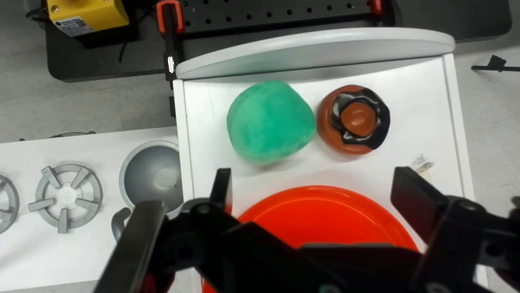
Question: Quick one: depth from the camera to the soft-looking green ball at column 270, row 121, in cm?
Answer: 20.7 cm

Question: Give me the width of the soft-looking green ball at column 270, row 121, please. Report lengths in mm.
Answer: 63 mm

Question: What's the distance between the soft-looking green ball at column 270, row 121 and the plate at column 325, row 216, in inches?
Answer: 4.1 in

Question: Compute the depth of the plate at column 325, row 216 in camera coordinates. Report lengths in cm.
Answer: 25.6 cm

